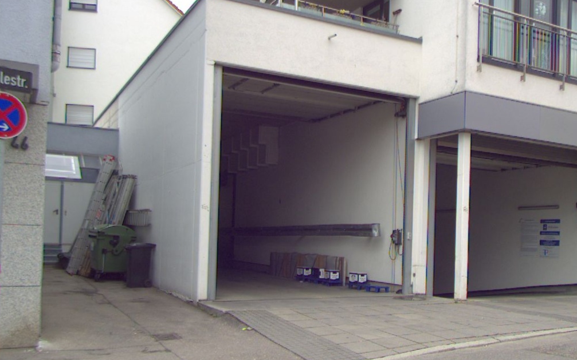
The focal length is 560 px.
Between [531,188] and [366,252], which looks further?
[531,188]

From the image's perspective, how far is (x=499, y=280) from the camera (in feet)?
63.5

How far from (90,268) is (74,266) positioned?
35.3 inches

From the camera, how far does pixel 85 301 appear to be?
10686mm

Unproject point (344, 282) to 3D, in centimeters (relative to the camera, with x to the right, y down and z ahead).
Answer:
(155, 274, 1548)

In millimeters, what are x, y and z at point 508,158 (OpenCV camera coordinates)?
(6922, -645, 17622)

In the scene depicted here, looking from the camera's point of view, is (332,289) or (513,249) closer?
(332,289)

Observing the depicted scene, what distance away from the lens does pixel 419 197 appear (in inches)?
528

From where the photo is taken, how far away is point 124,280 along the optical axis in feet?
45.0

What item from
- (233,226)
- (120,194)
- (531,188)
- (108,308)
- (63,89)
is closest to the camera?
(108,308)

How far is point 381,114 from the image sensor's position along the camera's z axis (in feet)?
48.3

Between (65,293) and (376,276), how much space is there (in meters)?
7.37

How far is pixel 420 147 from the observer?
13500 mm

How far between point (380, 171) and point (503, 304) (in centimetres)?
480

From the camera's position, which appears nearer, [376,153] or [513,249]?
[376,153]

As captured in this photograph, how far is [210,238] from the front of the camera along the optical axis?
36.7 feet

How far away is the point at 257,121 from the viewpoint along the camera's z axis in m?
20.2

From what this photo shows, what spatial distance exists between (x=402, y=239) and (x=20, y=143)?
8831mm

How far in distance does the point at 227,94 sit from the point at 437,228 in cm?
1132

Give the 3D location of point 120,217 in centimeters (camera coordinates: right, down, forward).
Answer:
(-505, 110, 1710)

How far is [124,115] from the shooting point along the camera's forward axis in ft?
59.7

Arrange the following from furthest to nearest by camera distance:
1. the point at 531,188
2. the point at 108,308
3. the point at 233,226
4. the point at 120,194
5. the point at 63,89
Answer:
the point at 63,89 → the point at 233,226 → the point at 531,188 → the point at 120,194 → the point at 108,308

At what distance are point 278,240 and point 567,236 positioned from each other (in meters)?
9.35
